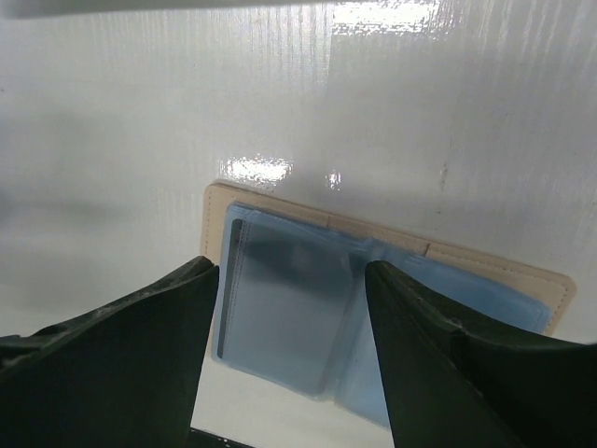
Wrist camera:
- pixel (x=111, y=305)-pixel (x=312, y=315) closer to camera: Pixel (x=111, y=305).
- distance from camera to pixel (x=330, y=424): 20.9 centimetres.
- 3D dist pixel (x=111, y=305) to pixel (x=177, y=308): 1.7 centimetres.
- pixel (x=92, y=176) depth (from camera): 18.9 centimetres.
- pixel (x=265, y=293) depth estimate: 17.8 centimetres.
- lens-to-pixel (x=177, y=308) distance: 10.1 centimetres.
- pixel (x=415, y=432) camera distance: 9.0 centimetres.
